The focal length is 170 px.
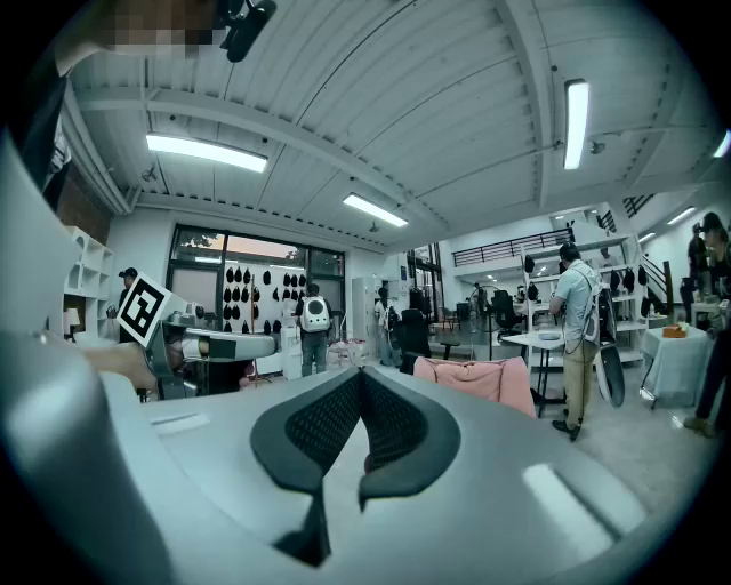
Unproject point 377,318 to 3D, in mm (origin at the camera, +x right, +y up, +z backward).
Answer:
(344, -758, -3760)

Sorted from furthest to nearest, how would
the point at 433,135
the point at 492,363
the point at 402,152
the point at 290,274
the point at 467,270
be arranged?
the point at 467,270 > the point at 290,274 > the point at 402,152 > the point at 433,135 > the point at 492,363

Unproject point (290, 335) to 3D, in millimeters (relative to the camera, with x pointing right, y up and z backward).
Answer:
(-1185, -852, -2669)

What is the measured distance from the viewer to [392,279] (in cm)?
438.4

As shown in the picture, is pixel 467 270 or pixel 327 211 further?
pixel 467 270

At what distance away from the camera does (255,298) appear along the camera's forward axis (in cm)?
289.6

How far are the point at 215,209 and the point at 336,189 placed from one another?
2.113 m

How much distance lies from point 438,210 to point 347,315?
297.5 cm

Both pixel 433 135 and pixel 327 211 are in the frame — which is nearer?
pixel 433 135

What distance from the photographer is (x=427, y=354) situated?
1.905 meters

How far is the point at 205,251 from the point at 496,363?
4029mm

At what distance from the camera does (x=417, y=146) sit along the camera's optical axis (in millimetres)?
1591

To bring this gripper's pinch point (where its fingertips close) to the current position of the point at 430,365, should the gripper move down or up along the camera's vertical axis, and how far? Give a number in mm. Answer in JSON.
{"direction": "down", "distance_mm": 439}

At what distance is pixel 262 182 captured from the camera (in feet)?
6.568

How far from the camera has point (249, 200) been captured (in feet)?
7.711

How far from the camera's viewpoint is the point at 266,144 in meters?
1.410

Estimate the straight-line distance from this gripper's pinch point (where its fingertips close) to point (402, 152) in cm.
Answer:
230.3

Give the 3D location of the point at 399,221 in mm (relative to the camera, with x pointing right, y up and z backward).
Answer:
(598, 1016, -2633)

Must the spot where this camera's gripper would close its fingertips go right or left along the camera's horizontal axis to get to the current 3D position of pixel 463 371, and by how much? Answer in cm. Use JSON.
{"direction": "right", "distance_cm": 57.8}

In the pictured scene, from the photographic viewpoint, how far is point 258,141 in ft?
4.382

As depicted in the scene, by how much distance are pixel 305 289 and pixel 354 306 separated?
1.157 metres

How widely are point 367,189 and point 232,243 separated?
2627mm

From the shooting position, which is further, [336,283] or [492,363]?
[336,283]

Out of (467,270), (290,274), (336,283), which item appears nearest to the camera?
(290,274)

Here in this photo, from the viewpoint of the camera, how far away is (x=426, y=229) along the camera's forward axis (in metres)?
3.746

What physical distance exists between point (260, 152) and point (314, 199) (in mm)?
1144

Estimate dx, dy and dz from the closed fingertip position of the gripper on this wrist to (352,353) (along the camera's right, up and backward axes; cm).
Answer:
(-18.7, -134.0, -318.4)
